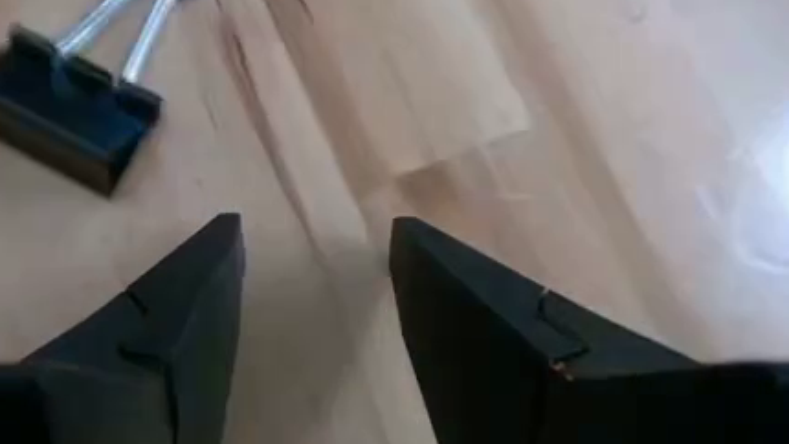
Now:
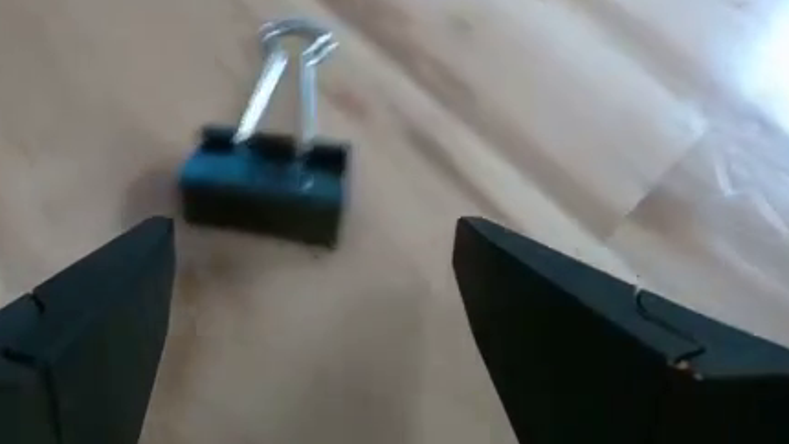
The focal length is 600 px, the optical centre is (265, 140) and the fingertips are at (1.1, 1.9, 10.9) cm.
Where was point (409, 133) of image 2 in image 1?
[224, 28]
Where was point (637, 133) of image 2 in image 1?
[450, 106]
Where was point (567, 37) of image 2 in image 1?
out of view
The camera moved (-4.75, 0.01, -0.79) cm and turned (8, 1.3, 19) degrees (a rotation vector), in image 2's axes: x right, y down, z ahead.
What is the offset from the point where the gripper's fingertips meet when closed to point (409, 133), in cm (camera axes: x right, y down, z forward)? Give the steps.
Same point in image 1: (224, 28)
Lens distortion: small
Corrected for the turn = (224, 28) rotated by (-8, -1.3, -19) degrees = (191, 133)
Parallax in x = 191 - 409 = -218 px
Pixels from centre = 191 - 265 = -74 px
Depth = (focal length × move right - pixels from centre × move ahead) / parallax = (600 × (-4.75) - (-74) × (-0.79)) / (-218) = (-2850 - 58.46) / (-218) = -2908.46 / (-218) = 13.3 cm
Right of the camera = (x - centre x) × depth / focal length = (409 - 265) × 13.3 / 600 = 3.2 cm
Down from the camera = (y - centre y) × depth / focal length = (133 - 140) × 13.3 / 600 = -0.2 cm
Offset = (right, down, depth) - fingertips = (3.2, -0.2, 13.3) - (1.1, 1.9, 10.9) = (2.1, -2.1, 2.4) cm
Would closing now pinch that exact spot? no
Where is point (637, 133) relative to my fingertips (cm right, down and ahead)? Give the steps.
Same point in image 1: (450, 106)
Lens distortion: small
Corrected for the turn = (450, 106) rotated by (-8, -1.3, -19) degrees = (427, 133)
Parallax in x = 427 - 637 = -210 px
Pixels from centre = 427 - 265 = 162 px
Depth = (focal length × move right - pixels from centre × move ahead) / parallax = (600 × (-4.75) - 162 × (-0.79)) / (-210) = (-2850 - (-127.98)) / (-210) = -2722.02 / (-210) = 13.0 cm
Right of the camera = (x - centre x) × depth / focal length = (637 - 265) × 13.0 / 600 = 8.1 cm
Down from the camera = (y - centre y) × depth / focal length = (133 - 140) × 13.0 / 600 = -0.2 cm
Offset = (right, down, depth) - fingertips = (8.1, -0.2, 13.0) - (1.1, 1.9, 10.9) = (7.0, -2.1, 2.1) cm
Would closing now pinch that exact spot? no
